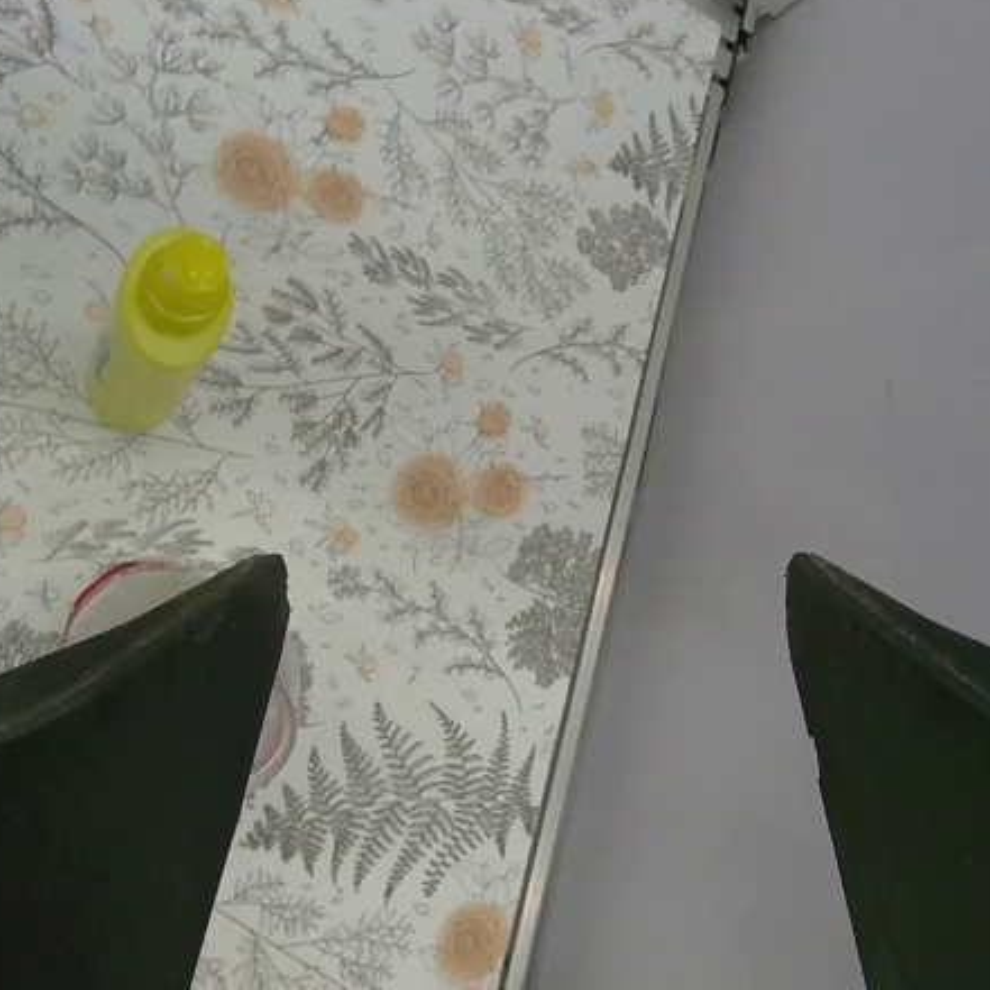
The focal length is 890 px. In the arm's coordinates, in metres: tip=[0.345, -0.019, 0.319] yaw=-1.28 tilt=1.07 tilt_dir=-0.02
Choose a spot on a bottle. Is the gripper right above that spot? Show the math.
Bottle: at (169, 317)
Spot straight below the gripper: (223, 567)
Gap right in the picture ≈ -0.047 m
Gap up in the picture ≈ 0.069 m
Picture right, in the arm's axes = (cos(yaw), sin(yaw)) = (cos(-1.28), sin(-1.28)) = (0.287, -0.958)
Picture up, in the arm's axes = (-sin(yaw), cos(yaw)) = (0.958, 0.287)
Move = gap right · picture right + gap up · picture up = -0.047 · (0.287, -0.958) + 0.069 · (0.958, 0.287) = (0.053, 0.065) m
Target = tip + move = (0.345, -0.019) + (0.053, 0.065) = (0.398, 0.046) m
Distance to move = √(0.053² + 0.065²) = 0.084 m
Lined up (within 0.02 m)? 0.084 ≥ 0.02, so no
